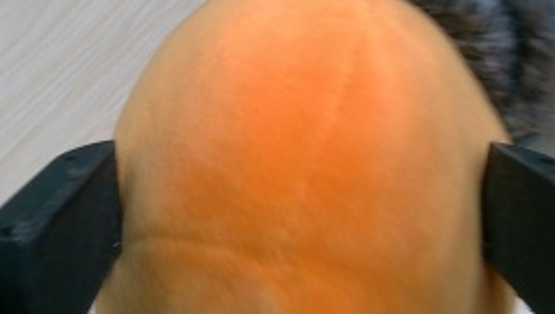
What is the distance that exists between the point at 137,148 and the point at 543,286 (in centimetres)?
7.7

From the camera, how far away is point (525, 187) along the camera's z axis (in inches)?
3.32

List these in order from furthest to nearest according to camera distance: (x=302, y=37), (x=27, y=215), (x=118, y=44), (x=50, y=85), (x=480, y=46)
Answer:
(x=118, y=44) → (x=50, y=85) → (x=480, y=46) → (x=302, y=37) → (x=27, y=215)

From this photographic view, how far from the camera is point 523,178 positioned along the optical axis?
85mm

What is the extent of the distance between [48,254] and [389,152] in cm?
5.6

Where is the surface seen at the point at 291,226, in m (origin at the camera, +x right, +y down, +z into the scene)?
(0.002, 0.012, 0.080)

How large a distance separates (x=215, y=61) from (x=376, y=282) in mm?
49

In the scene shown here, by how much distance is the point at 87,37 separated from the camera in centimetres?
28.6

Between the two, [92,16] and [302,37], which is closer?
[302,37]

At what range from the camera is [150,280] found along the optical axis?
87 millimetres

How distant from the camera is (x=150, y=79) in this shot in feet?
0.327

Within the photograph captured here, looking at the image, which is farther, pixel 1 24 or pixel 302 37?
pixel 1 24

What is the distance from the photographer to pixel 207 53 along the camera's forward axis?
0.295ft

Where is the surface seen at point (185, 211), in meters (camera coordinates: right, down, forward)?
(-0.017, 0.010, 0.085)

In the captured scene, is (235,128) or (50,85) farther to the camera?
(50,85)

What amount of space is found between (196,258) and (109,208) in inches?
0.75

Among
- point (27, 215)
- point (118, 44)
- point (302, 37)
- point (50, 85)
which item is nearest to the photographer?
point (27, 215)

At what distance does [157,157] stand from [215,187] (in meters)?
0.014

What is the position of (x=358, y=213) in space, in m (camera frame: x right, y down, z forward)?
(0.014, 0.010, 0.081)

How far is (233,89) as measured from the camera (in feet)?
0.281

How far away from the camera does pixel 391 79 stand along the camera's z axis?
0.279ft

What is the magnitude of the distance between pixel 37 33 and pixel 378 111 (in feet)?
0.912

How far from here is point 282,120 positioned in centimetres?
8.3
